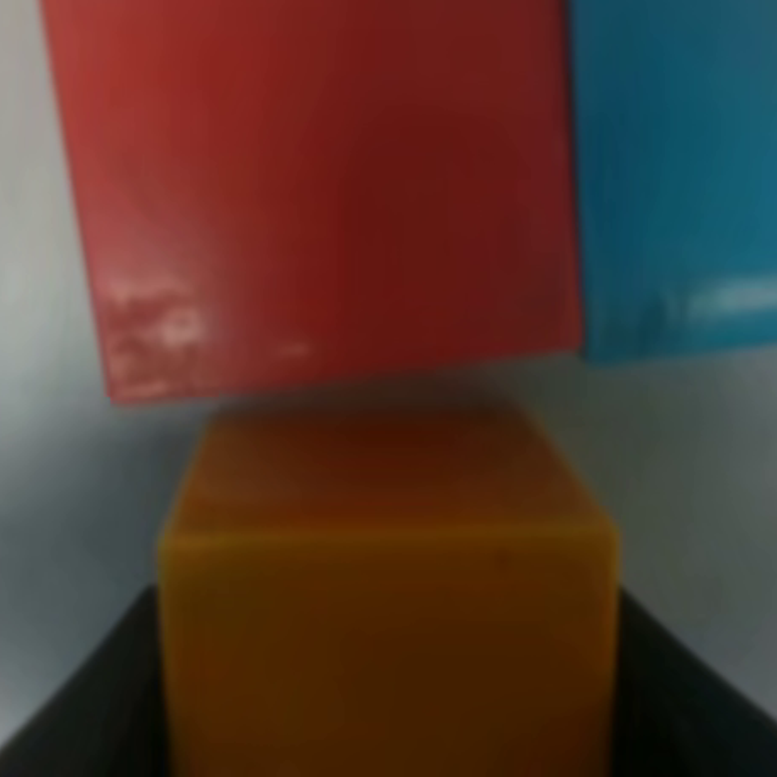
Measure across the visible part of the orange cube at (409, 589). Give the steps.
Actual size ~ 4.2 cm
Endpoints: (158, 589), (618, 589)
Apparent size = 618 - 158 = 460 px
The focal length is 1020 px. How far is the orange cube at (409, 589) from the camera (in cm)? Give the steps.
Depth = focal length * actual size / apparent size = 1020 * 4.2 / 460 = 9.3 cm
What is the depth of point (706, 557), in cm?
12.8
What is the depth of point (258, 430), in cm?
12.1
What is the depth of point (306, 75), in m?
0.091
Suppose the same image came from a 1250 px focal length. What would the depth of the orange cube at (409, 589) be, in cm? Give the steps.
Depth = focal length * actual size / apparent size = 1250 * 4.2 / 460 = 11.4 cm
